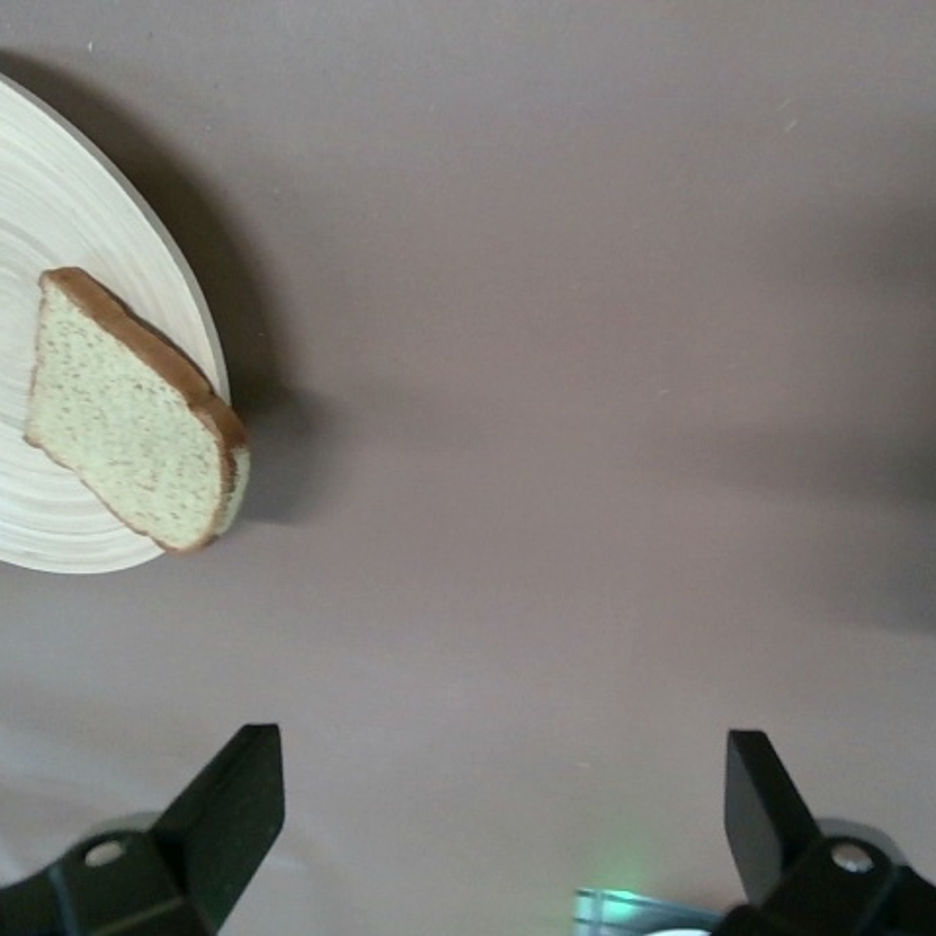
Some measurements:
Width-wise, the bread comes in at 14.2 cm.
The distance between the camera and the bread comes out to 39.3 cm.
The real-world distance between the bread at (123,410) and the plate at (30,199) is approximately 11.4 cm.
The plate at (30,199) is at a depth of 37.8 cm.
